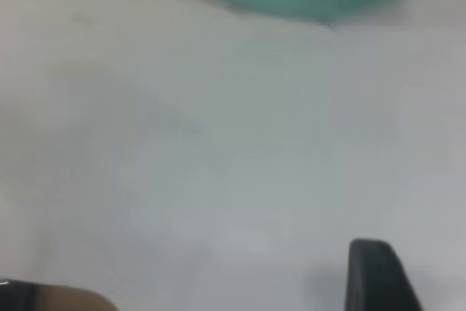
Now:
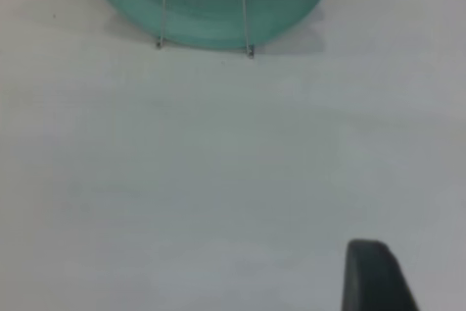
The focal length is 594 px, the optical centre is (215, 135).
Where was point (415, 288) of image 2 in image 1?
[453, 262]
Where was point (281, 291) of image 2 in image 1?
[331, 261]
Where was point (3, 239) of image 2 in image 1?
[91, 206]
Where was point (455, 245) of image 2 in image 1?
out of view
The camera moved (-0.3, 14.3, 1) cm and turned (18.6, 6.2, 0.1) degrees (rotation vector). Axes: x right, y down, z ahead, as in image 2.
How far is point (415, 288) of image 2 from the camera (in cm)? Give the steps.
Match in image 1: (453, 262)
Lens distortion: small
With the camera's turn undone = (453, 262) rotated by (-18.6, -6.2, -0.1) degrees = (407, 477)
Disparity in y = 477 − 288 = 189 px
Pixels from centre = 477 − 135 = 342 px
Depth = (focal length × move down − pixels from centre × move ahead) / disparity = (594 × 14.3 − 342 × 1) / 189 = (8494.2 − 342) / 189 = 8152.2 / 189 = 43.1 cm
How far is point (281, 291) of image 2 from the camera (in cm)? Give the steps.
Match in image 1: (331, 261)
Lens distortion: small
With the camera's turn undone = (331, 261) rotated by (-18.6, -6.2, -0.1) degrees = (276, 482)
Disparity in y = 482 − 291 = 191 px
Pixels from centre = 482 − 135 = 347 px
Depth = (focal length × move down − pixels from centre × move ahead) / disparity = (594 × 14.3 − 347 × 1) / 191 = (8494.2 − 347) / 191 = 8147.2 / 191 = 42.7 cm
